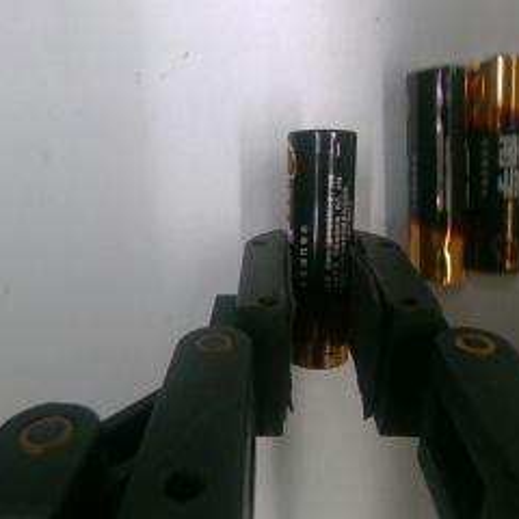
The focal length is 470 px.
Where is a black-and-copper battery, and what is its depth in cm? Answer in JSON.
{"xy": [321, 148], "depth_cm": 8.8}
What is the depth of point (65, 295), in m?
0.124
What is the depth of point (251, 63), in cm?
11.4
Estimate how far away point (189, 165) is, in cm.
11.8
